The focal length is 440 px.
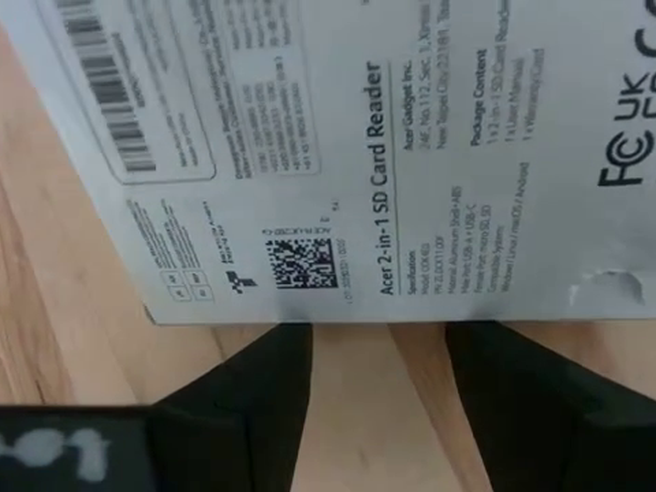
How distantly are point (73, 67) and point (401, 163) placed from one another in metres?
0.050

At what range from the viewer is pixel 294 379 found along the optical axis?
82mm

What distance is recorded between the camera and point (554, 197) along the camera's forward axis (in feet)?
0.227

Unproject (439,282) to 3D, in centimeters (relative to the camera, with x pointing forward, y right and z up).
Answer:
(8.3, 2.1, -0.7)

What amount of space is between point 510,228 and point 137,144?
0.063m

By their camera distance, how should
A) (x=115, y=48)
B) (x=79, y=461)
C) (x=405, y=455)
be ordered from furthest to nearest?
(x=405, y=455) → (x=115, y=48) → (x=79, y=461)

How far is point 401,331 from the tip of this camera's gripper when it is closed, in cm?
0.8

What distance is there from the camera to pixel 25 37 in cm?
6.2

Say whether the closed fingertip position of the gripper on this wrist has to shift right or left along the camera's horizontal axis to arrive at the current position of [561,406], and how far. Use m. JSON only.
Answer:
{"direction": "right", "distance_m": 0.018}

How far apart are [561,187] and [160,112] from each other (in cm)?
6.3

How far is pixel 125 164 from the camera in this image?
7.4 centimetres

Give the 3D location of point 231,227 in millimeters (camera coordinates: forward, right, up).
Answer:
(80, -17, 3)

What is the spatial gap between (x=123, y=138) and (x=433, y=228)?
5.3 centimetres

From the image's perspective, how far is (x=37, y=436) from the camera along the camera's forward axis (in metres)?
0.036

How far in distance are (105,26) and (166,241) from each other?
37 millimetres

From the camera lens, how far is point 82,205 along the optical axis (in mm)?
136

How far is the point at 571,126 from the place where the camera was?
0.062 metres

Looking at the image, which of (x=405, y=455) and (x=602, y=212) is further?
(x=405, y=455)

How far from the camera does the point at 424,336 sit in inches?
4.49

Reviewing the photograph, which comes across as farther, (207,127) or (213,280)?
(213,280)

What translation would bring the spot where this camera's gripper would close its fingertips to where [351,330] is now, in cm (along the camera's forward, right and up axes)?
(0.9, -0.8, -0.2)

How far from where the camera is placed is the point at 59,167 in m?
0.139

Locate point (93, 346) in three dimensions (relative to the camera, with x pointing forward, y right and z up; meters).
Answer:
(0.130, -0.068, -0.029)

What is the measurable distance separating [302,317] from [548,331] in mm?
63

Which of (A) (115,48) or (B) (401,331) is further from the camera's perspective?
(B) (401,331)

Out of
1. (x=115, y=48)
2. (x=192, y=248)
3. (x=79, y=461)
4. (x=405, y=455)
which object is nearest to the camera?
(x=79, y=461)

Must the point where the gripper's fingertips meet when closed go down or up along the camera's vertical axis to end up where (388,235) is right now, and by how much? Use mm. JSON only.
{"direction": "up", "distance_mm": 22}
